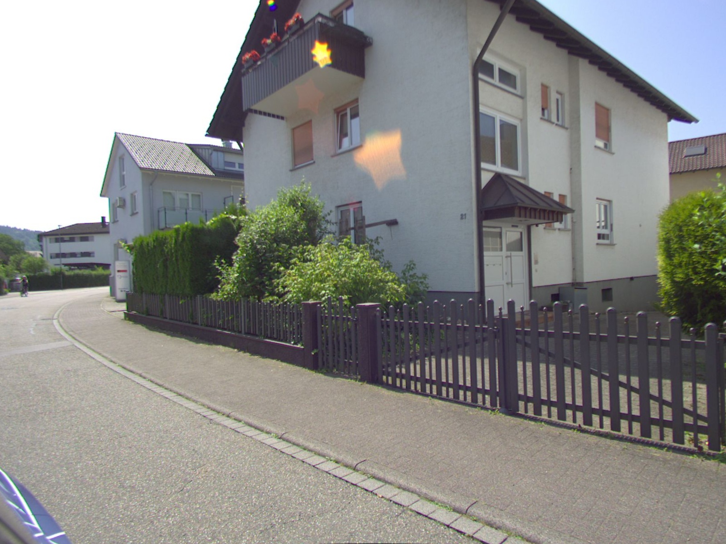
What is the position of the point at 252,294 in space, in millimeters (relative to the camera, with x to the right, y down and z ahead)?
(-2111, 417, 8756)

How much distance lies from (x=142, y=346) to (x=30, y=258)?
206ft

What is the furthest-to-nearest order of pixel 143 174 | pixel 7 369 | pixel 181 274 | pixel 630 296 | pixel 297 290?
1. pixel 143 174
2. pixel 630 296
3. pixel 181 274
4. pixel 7 369
5. pixel 297 290

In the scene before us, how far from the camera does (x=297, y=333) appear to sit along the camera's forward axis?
7.02 metres

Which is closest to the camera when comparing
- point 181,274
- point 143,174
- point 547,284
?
point 181,274

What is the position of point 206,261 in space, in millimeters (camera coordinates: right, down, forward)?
(-3654, -235, 10758)

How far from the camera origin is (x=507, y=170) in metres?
10.7

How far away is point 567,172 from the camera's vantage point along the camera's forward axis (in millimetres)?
12304

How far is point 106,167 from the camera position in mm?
31104

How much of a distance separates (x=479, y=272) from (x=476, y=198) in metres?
1.52

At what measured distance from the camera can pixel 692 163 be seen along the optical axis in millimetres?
26541

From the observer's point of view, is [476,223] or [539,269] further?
[539,269]

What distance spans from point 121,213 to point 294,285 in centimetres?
2686

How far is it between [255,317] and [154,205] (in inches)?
859

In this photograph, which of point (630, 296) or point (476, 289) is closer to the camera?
point (476, 289)

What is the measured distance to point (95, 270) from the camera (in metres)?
70.8

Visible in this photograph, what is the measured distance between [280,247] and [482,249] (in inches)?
163

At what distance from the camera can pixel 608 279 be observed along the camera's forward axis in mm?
13258

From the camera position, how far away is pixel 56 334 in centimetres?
1328

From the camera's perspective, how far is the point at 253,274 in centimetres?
869

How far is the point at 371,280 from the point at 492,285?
3613mm

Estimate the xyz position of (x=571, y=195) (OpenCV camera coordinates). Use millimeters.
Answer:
(5793, -2069, 12374)
